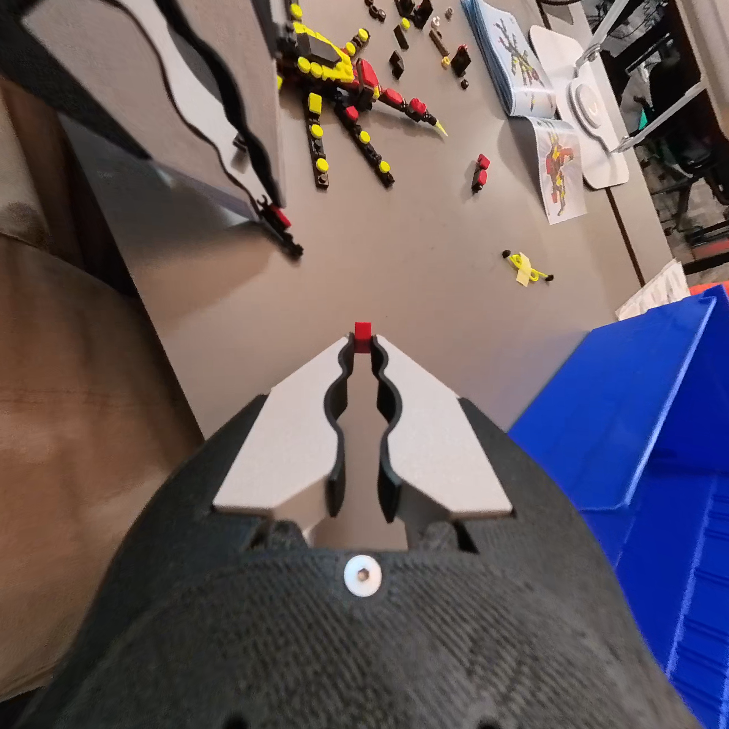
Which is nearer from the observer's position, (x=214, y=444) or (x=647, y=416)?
(x=214, y=444)

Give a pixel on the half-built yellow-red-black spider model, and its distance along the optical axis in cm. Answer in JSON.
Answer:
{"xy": [335, 79], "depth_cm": 20.2}

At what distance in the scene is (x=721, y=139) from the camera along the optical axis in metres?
1.19

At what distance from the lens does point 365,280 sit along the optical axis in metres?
0.21

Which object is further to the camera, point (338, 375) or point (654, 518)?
point (654, 518)

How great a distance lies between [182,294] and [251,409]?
100mm

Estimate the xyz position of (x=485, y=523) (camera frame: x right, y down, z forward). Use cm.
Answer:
(2.4, 3.2, 6.2)

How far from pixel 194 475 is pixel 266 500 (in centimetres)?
1.9

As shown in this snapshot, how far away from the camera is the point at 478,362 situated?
252 millimetres

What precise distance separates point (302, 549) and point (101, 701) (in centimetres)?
2.9

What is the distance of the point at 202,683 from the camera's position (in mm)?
40

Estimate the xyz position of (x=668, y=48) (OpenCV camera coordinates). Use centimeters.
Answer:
(150.8, -157.1, 151.8)

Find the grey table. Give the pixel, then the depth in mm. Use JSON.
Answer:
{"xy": [394, 256], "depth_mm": 227}

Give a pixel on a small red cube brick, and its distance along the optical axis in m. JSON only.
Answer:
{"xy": [363, 335], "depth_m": 0.140}

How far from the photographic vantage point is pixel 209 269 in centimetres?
16.3

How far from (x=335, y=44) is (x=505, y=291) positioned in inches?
9.38

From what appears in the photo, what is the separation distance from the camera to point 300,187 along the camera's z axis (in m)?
0.20

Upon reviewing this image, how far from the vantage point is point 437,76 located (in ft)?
0.94

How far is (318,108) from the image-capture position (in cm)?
20.1

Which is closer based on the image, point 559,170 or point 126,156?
point 126,156
